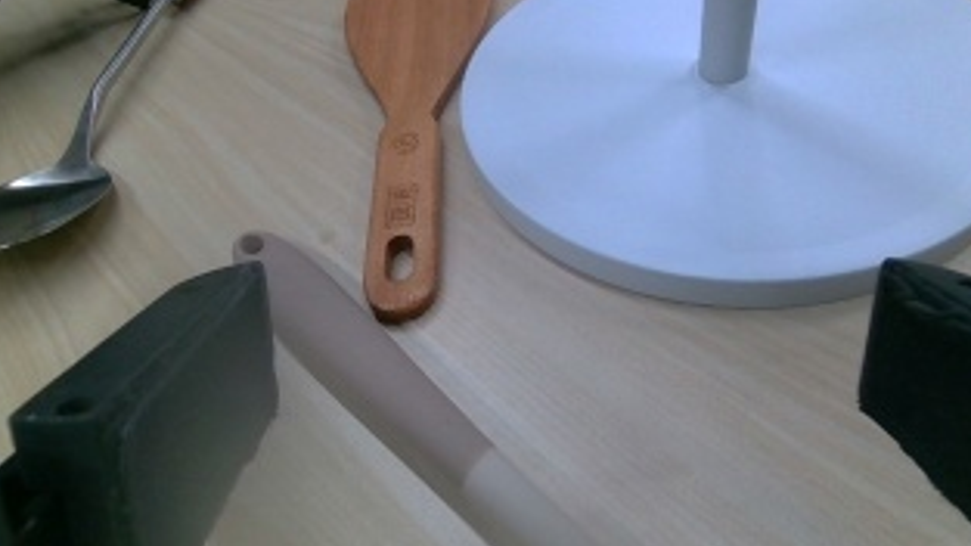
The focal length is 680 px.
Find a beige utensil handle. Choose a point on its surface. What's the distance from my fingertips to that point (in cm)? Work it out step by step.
Where the fingertips would meet: pixel (559, 298), depth ≈ 11.2 cm
Beige utensil handle: pixel (411, 411), depth ≈ 19.4 cm
Forward = object depth − fingertip depth = 19.4 − 11.2 = 8.2 cm
Right of the fingertips ≈ -3.6 cm
Down from the fingertips ≈ 3.9 cm
Distance = √(forward² + right² + down²) = √(8.2² + (-3.6)² + 3.9²) = 9.8 cm
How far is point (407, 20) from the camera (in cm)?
32.2
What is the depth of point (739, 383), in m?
0.184
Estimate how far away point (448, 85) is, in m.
0.283
